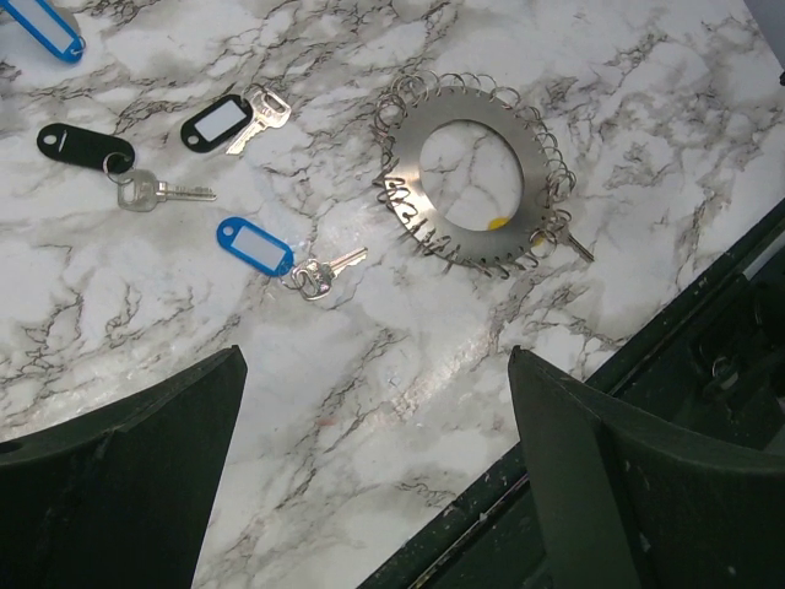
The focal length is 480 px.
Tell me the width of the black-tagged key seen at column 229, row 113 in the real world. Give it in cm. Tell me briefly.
About 2.4 cm, judging by the image.
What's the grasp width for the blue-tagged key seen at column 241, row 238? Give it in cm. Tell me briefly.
Just about 2.2 cm.
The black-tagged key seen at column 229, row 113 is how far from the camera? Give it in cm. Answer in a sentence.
It's roughly 29.8 cm from the lens.
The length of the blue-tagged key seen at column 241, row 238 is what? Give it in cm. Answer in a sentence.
It's 4.8 cm long.
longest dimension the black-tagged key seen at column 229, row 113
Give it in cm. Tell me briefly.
Maybe 4.7 cm.
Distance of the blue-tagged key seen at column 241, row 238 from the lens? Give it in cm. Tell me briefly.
28.9 cm.
